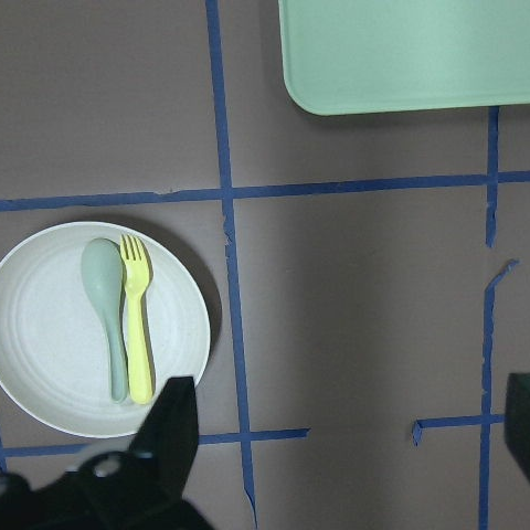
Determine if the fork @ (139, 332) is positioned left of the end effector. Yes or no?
yes
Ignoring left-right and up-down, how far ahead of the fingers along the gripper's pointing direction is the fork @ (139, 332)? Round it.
About 30 cm along the axis.
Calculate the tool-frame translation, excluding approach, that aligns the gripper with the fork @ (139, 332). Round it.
The gripper should go 18 cm to the left and 9 cm down.
